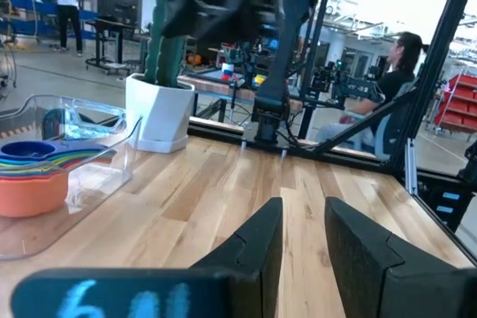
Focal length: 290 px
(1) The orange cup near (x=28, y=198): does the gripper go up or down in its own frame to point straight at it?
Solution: down
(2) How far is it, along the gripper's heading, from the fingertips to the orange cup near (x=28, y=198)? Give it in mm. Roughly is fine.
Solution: 197 millimetres
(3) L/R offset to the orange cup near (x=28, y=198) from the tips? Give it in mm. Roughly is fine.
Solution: 304 millimetres left
